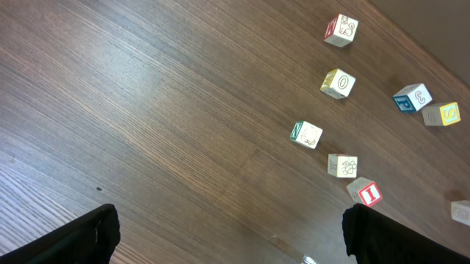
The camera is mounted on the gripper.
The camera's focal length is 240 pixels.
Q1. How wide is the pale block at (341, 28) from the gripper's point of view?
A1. 3.9 centimeters

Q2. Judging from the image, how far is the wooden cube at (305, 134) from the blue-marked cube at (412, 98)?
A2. 17.1 centimeters

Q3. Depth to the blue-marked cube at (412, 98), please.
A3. 34.5 centimeters

